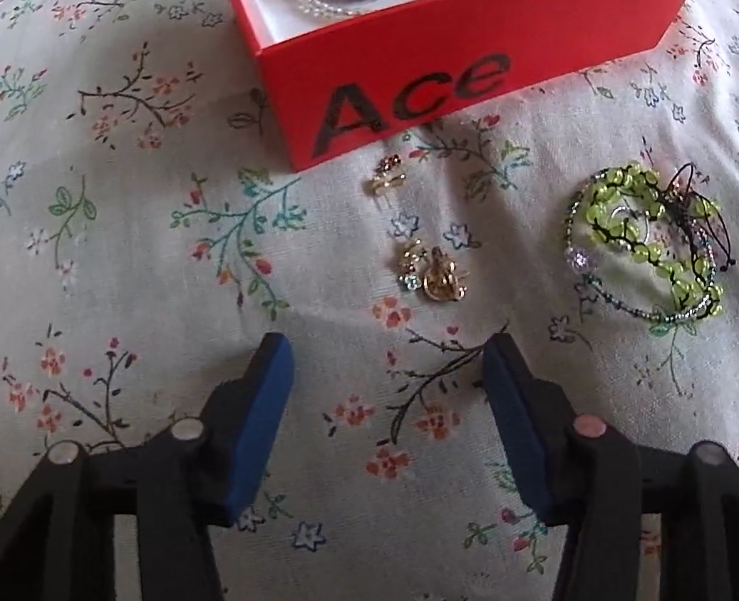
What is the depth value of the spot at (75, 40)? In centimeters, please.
around 15.1 cm
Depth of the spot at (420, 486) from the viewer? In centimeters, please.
around 11.5 cm
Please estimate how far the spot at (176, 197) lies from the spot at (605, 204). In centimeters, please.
around 14.6 cm
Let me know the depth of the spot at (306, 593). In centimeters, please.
around 10.6 cm
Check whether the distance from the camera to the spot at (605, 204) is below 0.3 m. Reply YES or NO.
YES
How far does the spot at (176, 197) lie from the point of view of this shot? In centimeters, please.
around 13.7 cm
